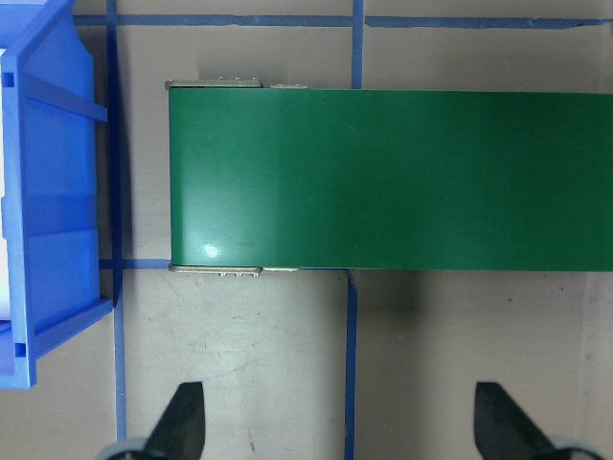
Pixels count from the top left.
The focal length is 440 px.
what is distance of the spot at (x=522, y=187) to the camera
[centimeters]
37.6 centimeters
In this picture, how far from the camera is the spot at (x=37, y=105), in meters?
0.335 meters
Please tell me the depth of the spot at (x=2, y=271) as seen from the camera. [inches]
17.2 inches
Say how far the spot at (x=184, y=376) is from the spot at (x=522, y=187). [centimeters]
37.3 centimeters
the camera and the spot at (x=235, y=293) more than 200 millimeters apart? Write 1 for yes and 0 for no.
1
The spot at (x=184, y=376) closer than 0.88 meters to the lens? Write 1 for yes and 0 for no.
1
